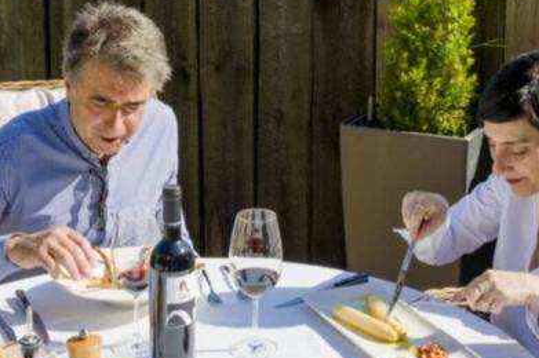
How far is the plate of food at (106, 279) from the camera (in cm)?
197.6
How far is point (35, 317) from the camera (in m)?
1.916
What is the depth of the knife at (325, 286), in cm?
215.8
